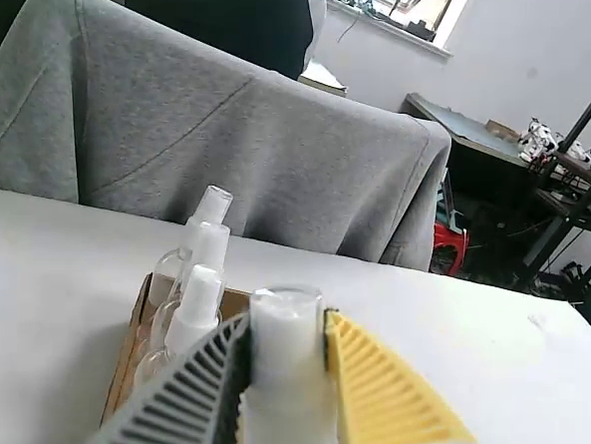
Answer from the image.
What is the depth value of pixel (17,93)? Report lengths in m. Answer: It's roughly 0.431 meters from the lens.
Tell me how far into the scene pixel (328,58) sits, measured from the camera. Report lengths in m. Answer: Roughly 2.067 meters from the viewpoint.
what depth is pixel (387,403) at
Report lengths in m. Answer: Around 0.087 meters.
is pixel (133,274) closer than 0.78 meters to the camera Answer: Yes
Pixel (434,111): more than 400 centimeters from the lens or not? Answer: No
